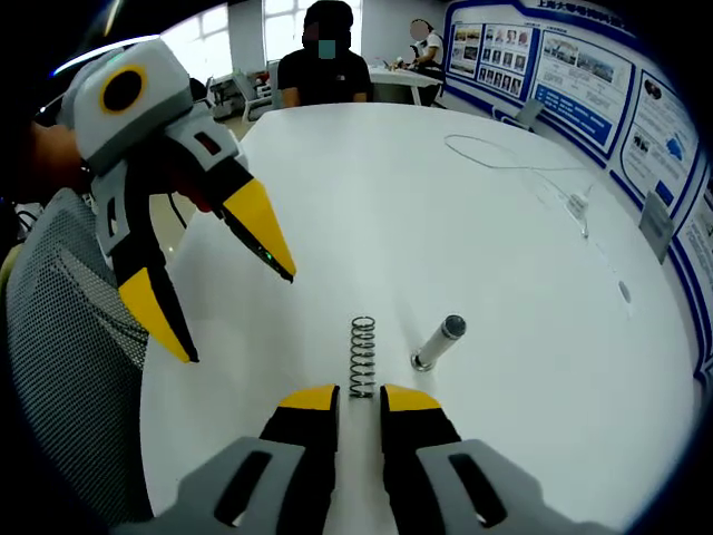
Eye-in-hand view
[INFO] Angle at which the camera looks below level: 52 deg
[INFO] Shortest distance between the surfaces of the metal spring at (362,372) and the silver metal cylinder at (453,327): 2.4 centimetres
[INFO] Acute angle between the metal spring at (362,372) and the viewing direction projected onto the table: 0 deg
